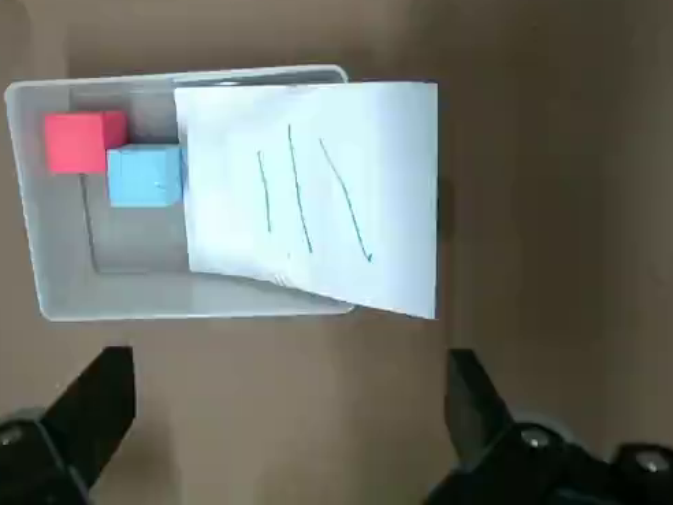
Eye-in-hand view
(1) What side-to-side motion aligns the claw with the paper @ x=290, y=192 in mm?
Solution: left: 30 mm
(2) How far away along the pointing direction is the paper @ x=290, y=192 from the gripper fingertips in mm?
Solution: 394 mm
